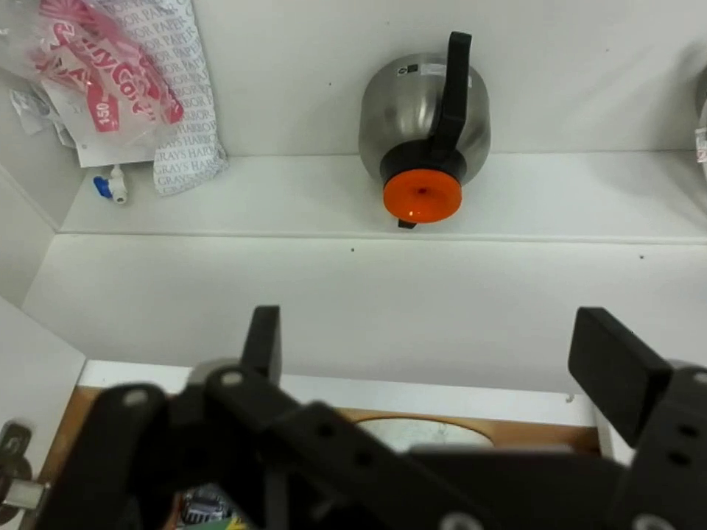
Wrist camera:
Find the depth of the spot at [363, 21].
660 millimeters
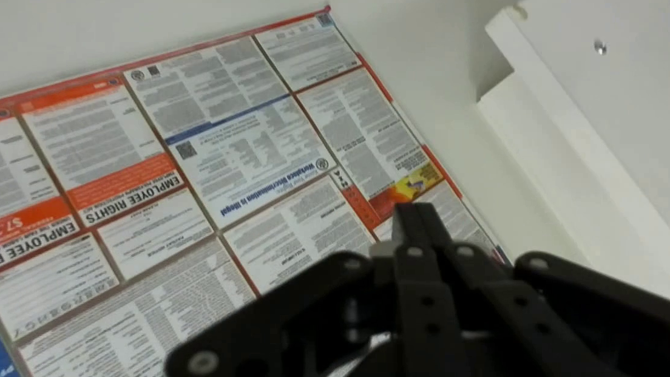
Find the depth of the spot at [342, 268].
117 millimeters
